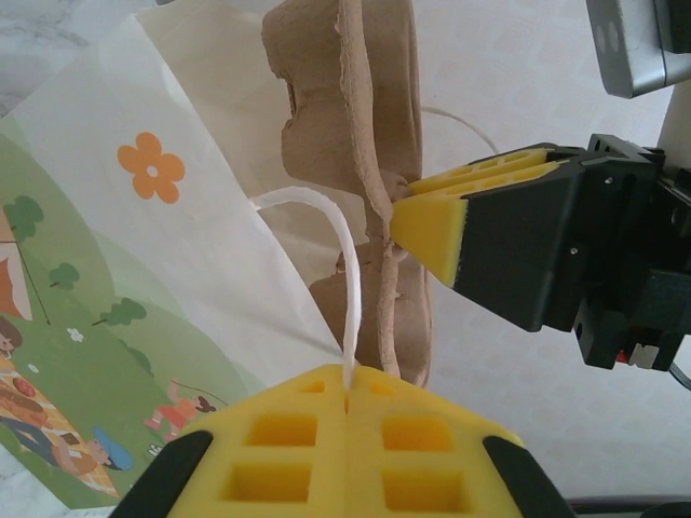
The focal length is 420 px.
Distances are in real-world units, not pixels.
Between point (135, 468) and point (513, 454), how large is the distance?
26.6 centimetres

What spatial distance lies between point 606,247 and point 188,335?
16.9cm

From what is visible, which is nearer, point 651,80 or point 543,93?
point 651,80

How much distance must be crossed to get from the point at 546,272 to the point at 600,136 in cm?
7.6

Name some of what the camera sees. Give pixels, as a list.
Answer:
- brown cardboard cup carrier [373, 119]

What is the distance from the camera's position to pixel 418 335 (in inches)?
8.72

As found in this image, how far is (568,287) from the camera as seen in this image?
5.82 inches

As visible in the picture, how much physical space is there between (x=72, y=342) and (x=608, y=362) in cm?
23.8

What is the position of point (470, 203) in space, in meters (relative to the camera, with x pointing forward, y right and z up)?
(0.144, 0.043, 0.018)

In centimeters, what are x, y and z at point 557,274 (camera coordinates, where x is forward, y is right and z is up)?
(14.6, 7.4, -0.6)

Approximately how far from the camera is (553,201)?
13.6cm

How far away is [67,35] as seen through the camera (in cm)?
41.7

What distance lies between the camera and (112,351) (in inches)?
8.17

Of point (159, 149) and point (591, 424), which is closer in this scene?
point (159, 149)

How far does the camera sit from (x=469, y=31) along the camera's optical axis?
0.505m

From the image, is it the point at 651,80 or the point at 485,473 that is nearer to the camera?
the point at 485,473

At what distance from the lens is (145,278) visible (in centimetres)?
17.8

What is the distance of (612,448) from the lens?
60.0 centimetres
